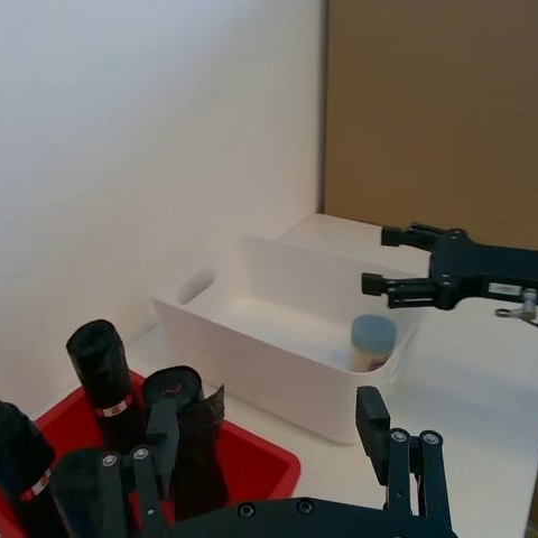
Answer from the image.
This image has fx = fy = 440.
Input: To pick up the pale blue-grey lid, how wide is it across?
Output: 46 millimetres
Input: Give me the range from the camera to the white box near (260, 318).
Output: 649 millimetres
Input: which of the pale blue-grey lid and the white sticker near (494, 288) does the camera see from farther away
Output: the pale blue-grey lid
